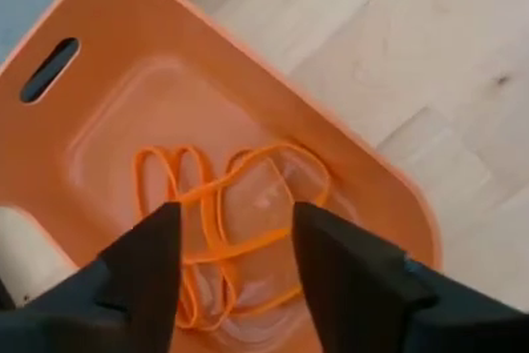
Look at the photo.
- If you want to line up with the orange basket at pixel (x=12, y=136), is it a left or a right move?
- left
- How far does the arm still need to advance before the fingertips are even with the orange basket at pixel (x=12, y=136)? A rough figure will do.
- around 7 cm
